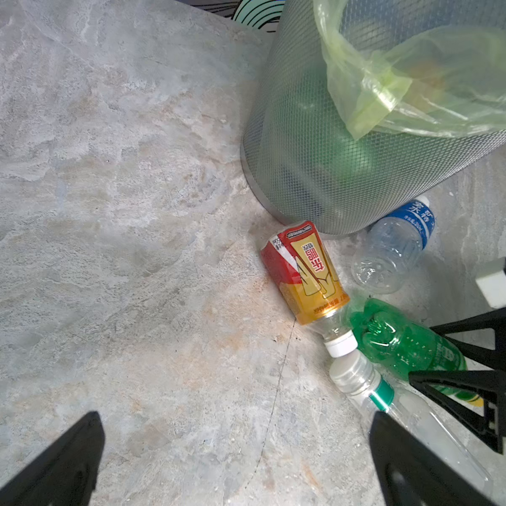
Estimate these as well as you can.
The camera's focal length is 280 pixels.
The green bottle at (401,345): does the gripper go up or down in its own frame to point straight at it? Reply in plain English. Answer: The gripper should go down.
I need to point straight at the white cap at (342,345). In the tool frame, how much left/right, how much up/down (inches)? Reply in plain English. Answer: Move 4.2 inches to the right and 4.3 inches down.
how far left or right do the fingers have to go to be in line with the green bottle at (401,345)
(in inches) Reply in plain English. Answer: Best guess: 6.8 inches to the right.
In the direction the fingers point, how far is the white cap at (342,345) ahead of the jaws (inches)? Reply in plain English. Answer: Around 6.1 inches forward.
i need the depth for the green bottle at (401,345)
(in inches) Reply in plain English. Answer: Its depth is about 11.5 inches.
